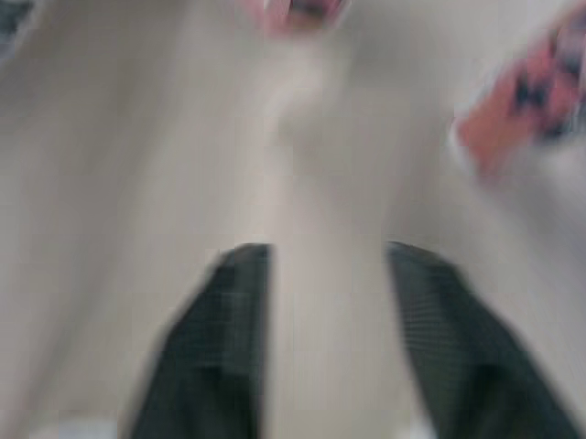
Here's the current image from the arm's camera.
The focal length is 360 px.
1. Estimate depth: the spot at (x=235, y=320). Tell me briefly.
Looking through the camera, the spot at (x=235, y=320) is about 0.064 m away.
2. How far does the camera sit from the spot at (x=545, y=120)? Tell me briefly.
From the lens, the spot at (x=545, y=120) is about 0.208 m away.
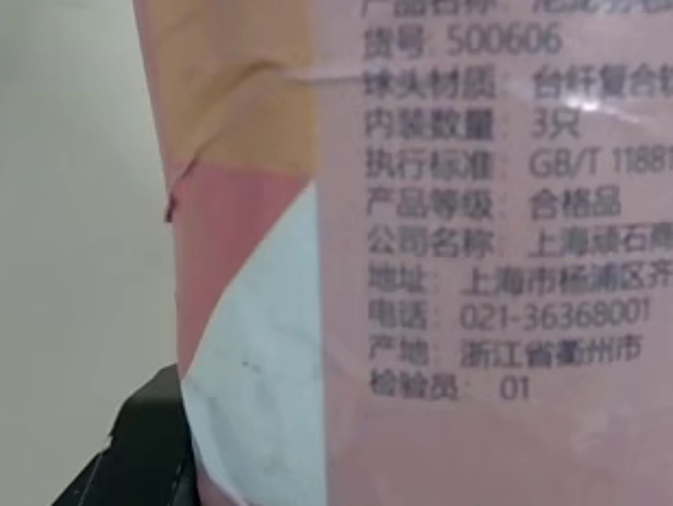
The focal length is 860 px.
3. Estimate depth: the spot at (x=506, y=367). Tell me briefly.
Looking through the camera, the spot at (x=506, y=367) is about 0.054 m away.
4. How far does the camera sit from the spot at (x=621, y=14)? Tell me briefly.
From the lens, the spot at (x=621, y=14) is about 0.053 m away.
